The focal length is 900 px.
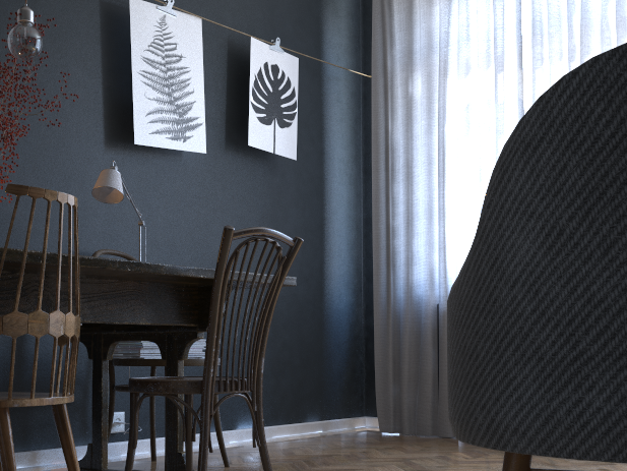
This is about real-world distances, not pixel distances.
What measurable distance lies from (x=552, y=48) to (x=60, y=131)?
2.53 meters

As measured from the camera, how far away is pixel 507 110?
496cm

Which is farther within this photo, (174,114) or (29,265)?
(174,114)

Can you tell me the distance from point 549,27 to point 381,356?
6.50ft

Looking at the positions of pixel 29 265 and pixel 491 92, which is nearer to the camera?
pixel 29 265

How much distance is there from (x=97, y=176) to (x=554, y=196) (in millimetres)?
3144

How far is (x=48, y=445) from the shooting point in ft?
11.8

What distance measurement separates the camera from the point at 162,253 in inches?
166

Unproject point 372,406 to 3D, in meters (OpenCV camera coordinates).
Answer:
(0.36, 1.04, 5.43)

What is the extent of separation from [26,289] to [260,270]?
7.94 feet

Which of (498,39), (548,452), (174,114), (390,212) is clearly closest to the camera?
(548,452)

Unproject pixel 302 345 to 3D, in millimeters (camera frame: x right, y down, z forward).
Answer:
(-63, 616, 5028)

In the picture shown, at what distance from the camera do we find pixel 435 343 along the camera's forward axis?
199 inches

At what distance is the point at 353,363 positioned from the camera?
5417 mm

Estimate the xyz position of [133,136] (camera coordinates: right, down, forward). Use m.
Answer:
(-0.83, -0.45, 4.14)

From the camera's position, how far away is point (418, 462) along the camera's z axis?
3841mm

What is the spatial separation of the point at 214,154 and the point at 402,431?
1894 millimetres

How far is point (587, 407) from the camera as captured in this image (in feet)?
3.36

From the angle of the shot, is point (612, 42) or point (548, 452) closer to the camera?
point (548, 452)

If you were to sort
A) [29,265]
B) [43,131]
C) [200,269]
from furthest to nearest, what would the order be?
1. [43,131]
2. [200,269]
3. [29,265]

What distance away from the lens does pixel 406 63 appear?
532 cm

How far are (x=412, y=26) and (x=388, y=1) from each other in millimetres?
245

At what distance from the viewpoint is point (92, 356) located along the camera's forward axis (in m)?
3.26
